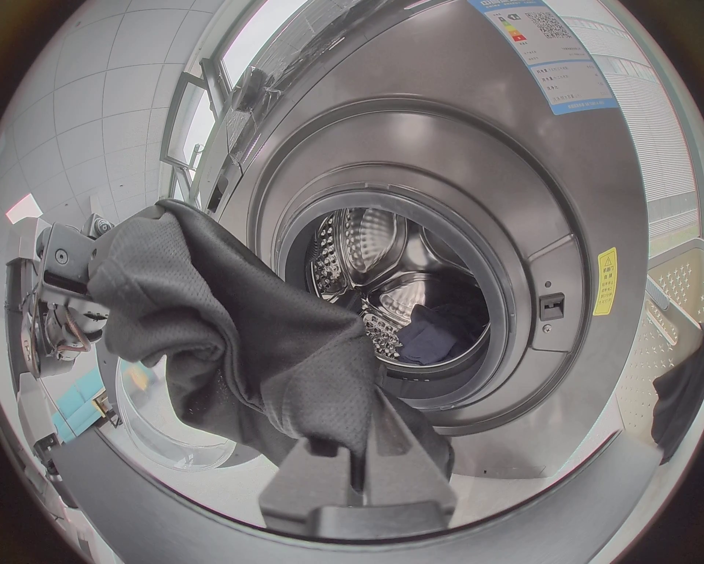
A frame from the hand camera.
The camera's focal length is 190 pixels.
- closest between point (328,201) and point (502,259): point (502,259)
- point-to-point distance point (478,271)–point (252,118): 11 inches
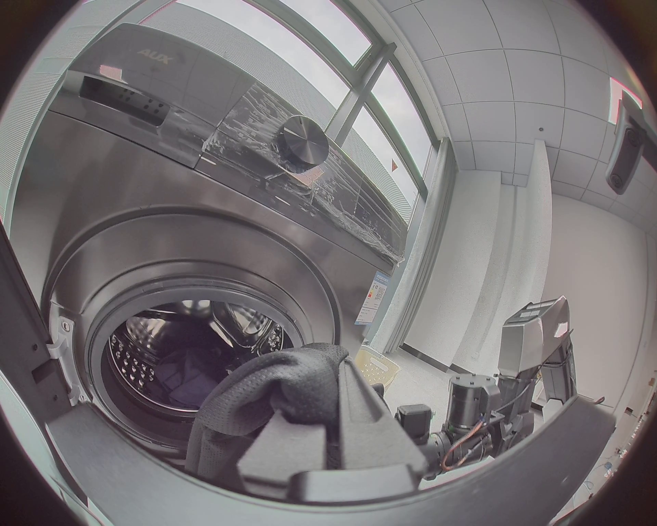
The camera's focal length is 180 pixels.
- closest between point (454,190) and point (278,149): point (278,149)
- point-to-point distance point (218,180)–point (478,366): 113 inches
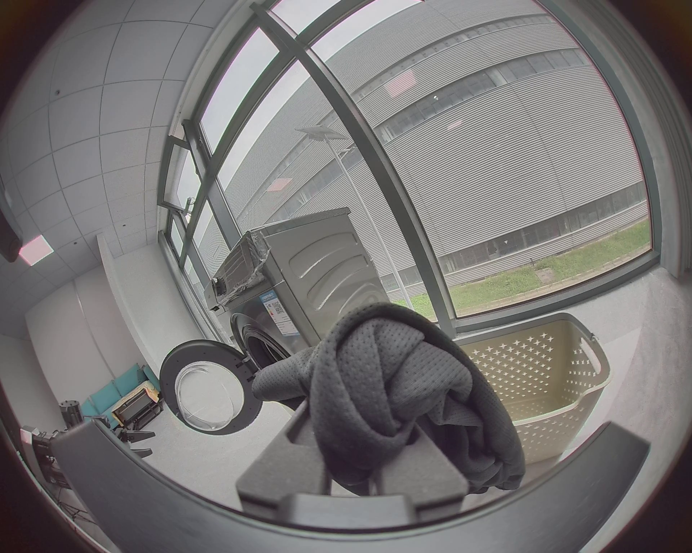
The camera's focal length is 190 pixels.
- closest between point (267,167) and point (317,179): point (317,179)
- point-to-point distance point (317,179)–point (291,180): 8 inches
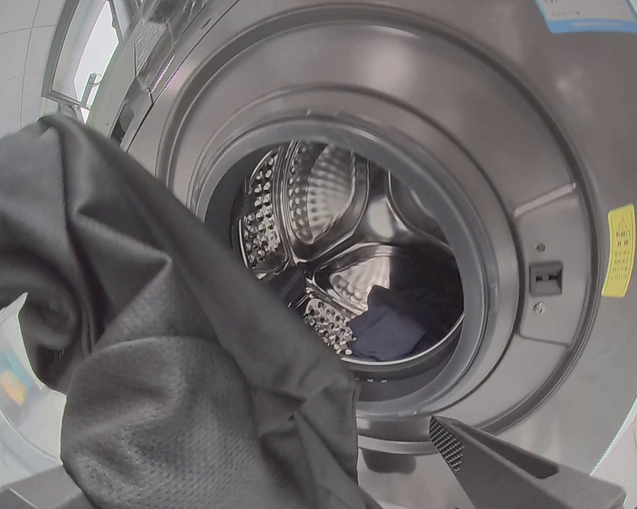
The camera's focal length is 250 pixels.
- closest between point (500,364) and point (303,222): point (500,364)
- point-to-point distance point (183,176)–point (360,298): 16 inches
